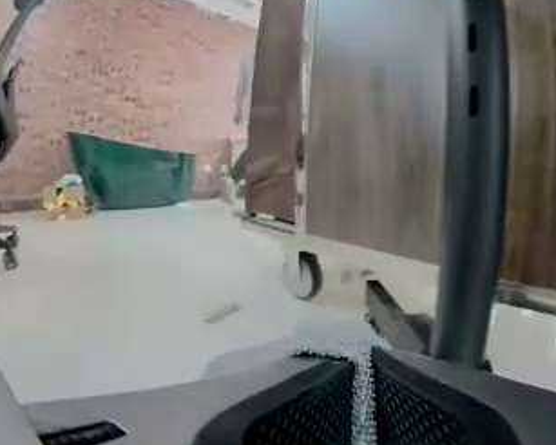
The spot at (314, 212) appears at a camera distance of 541 mm.
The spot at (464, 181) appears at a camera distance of 166 mm.
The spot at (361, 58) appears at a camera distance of 412 mm.
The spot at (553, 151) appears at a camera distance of 188 mm.
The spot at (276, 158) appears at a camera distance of 718 mm.
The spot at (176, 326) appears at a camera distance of 601 mm.
